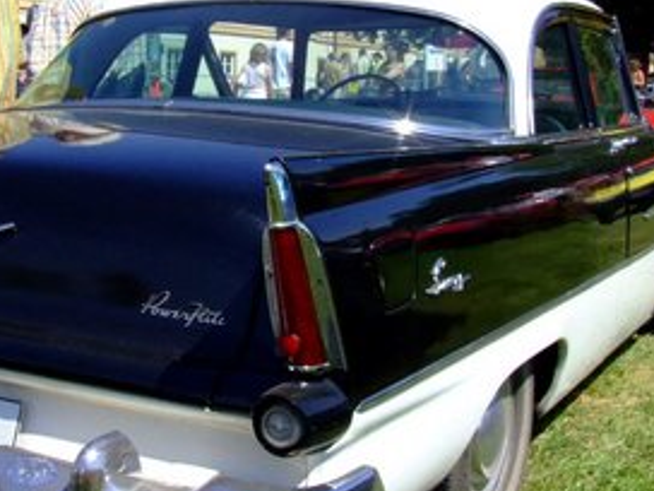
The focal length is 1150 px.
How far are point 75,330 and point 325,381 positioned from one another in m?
0.56

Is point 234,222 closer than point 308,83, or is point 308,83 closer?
point 234,222

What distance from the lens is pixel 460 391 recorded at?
2753 millimetres

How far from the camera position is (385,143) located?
127 inches

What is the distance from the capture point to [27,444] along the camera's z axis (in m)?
2.43

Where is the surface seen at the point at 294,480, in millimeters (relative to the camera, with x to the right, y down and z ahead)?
(-64, 449, 2217)

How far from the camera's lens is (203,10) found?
3798 millimetres

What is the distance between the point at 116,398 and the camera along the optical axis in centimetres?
232

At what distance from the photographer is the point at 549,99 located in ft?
12.7

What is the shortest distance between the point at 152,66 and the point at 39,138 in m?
0.93

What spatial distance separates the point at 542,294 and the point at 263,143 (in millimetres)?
909

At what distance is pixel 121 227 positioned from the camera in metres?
2.43

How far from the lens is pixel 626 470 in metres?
3.95

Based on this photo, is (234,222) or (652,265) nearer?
(234,222)

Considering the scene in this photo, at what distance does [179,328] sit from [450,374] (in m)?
0.70

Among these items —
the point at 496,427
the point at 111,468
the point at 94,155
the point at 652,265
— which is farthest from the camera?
the point at 652,265

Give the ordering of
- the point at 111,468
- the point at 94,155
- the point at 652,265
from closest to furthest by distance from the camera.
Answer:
the point at 111,468, the point at 94,155, the point at 652,265

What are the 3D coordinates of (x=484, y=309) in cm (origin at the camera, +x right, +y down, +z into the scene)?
(37, 15, 280)

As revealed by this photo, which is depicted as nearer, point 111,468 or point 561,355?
point 111,468

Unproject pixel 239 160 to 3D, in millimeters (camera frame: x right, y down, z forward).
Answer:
(-204, -198, 2655)

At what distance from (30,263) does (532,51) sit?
196 cm

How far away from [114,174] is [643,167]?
8.05ft

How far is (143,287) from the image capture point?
92.9 inches
